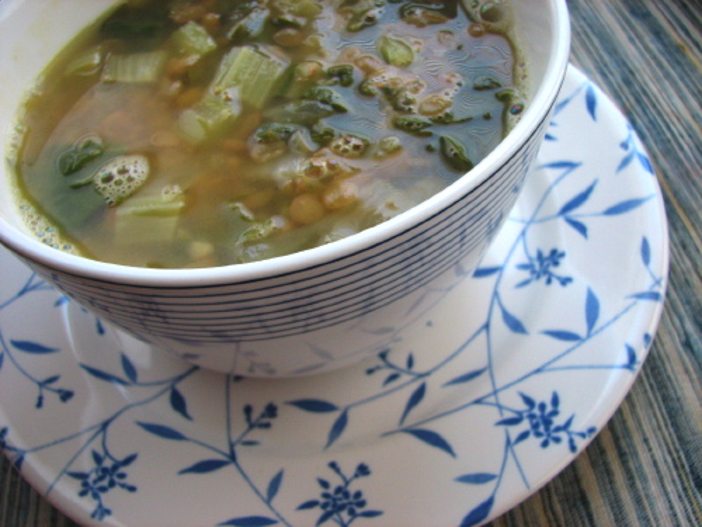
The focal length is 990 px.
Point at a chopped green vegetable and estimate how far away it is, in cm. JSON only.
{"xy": [250, 75], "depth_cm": 20.9}
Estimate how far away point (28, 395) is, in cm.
20.3
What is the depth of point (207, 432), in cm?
19.8
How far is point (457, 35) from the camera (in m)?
0.203
